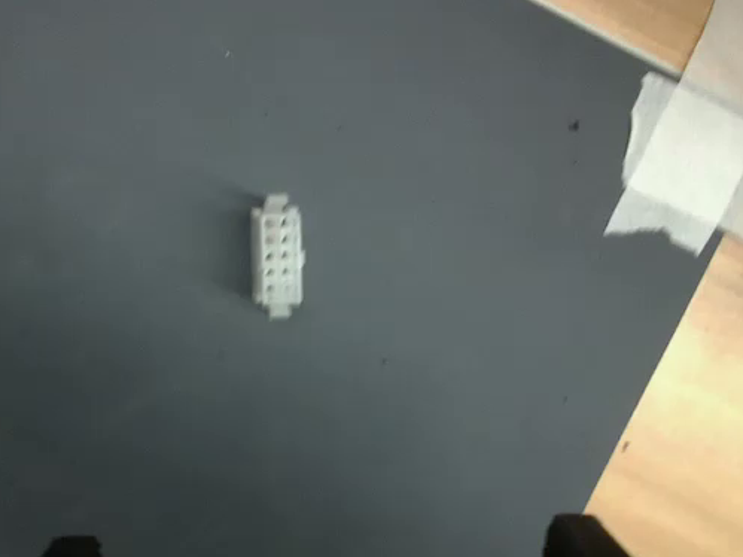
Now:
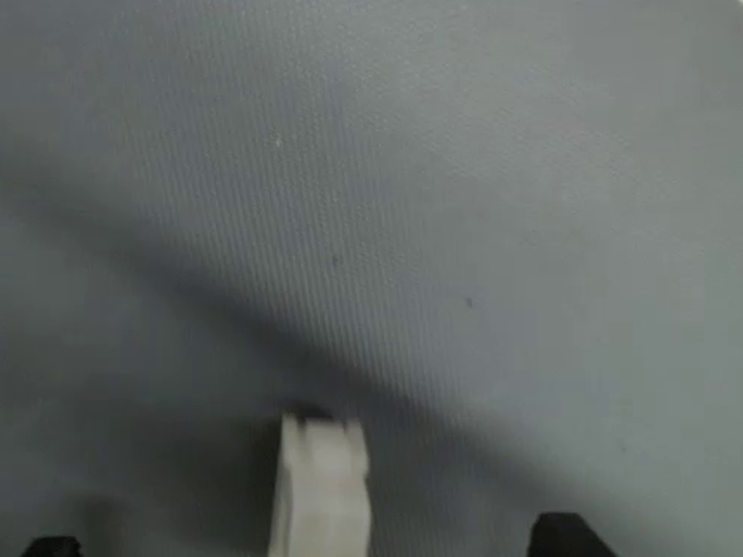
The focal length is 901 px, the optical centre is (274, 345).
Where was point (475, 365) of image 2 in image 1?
[353, 172]
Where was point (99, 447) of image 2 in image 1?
[160, 243]
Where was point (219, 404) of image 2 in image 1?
[222, 210]
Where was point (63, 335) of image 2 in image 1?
[135, 180]
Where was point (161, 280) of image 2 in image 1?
[185, 143]
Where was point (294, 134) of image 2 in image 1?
[244, 58]
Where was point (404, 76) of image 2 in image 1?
[294, 24]
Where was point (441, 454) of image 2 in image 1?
[344, 226]
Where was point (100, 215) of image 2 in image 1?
[150, 111]
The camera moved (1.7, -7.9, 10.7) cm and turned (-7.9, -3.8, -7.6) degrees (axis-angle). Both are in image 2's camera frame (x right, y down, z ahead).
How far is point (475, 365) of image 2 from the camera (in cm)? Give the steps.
Same point in image 1: (353, 172)
Lens distortion: small
Corrected for the turn = (353, 172) rotated by (7.9, 3.8, 7.6) degrees = (449, 54)
Shift in y = 54 - 365 = -311 px
Pixels from centre = 54 - 345 = -291 px
Depth = (focal length * move down - pixels from centre * move ahead) / shift = (901 * (-7.9) - (-291) * 10.7) / (-311) = (-7117.9 - (-3113.7)) / (-311) = -4004.2 / (-311) = 12.9 cm
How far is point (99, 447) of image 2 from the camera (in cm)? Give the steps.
Same point in image 1: (160, 243)
Lens distortion: small
Corrected for the turn = (160, 243) rotated by (7.9, 3.8, 7.6) degrees = (241, 105)
Shift in y = 105 - 447 = -342 px
Pixels from centre = 105 - 345 = -240 px
Depth = (focal length * move down - pixels from centre * move ahead) / shift = (901 * (-7.9) - (-240) * 10.7) / (-342) = (-7117.9 - (-2568)) / (-342) = -4549.9 / (-342) = 13.3 cm
